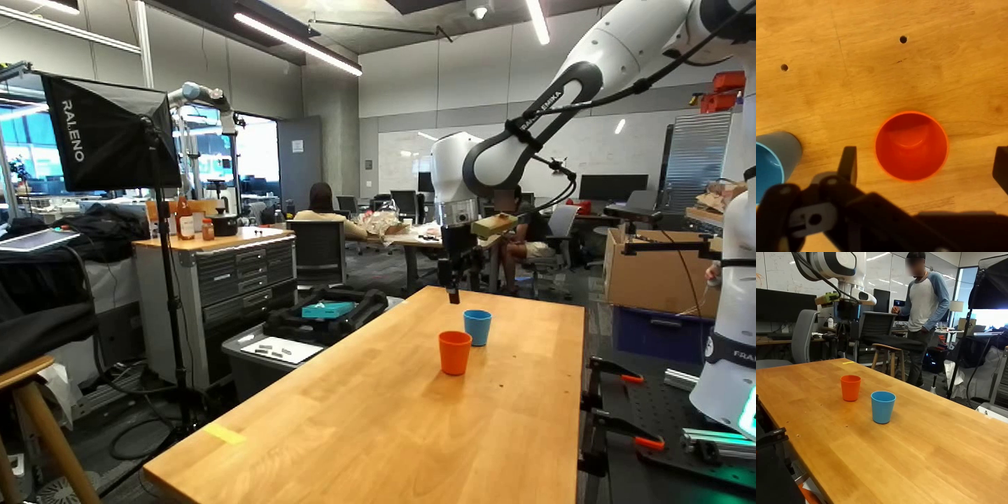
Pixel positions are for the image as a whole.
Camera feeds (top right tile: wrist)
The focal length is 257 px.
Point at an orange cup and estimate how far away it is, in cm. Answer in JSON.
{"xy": [911, 149], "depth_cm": 34.9}
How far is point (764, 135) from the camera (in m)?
0.32
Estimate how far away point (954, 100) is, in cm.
33.3
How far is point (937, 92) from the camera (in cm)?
33.2
